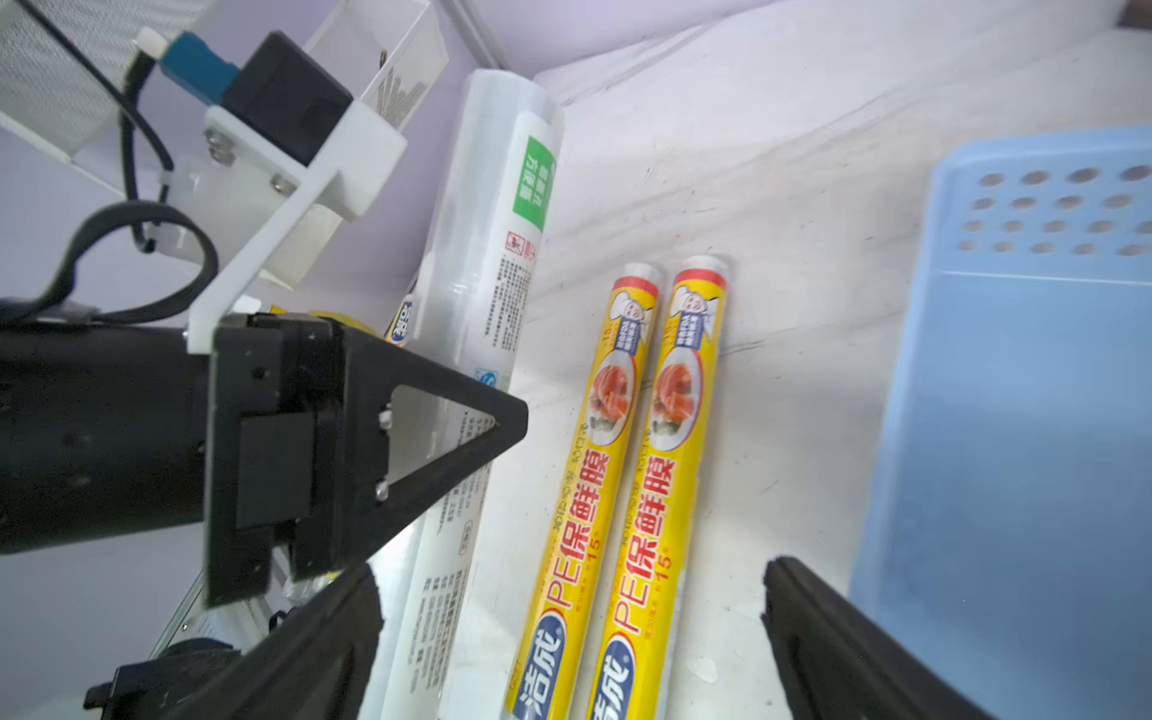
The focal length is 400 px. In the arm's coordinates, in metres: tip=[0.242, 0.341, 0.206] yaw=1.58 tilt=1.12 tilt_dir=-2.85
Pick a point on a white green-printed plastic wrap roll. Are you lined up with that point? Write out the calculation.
White green-printed plastic wrap roll: at (462, 308)
Going straight down, the gripper lands at: (732, 616)
Offset right in the image ~ -0.059 m
Offset up in the image ~ 0.104 m
Image right, in the arm's axes = (cos(yaw), sin(yaw)) = (cos(1.58), sin(1.58)) = (-0.009, 1.000)
Image up, in the arm's axes = (-sin(yaw), cos(yaw)) = (-1.000, -0.009)
Move = offset right * image right + offset up * image up = -0.059 * (-0.009, 1.000) + 0.104 * (-1.000, -0.009) = (-0.103, -0.060) m
Target = tip + move = (0.242, 0.341) + (-0.103, -0.060) = (0.139, 0.281) m
Distance to move = sqrt((-0.103)**2 + (-0.060)**2) = 0.119 m
Lined up (within 0.02 m)? 0.119 >= 0.02, so no
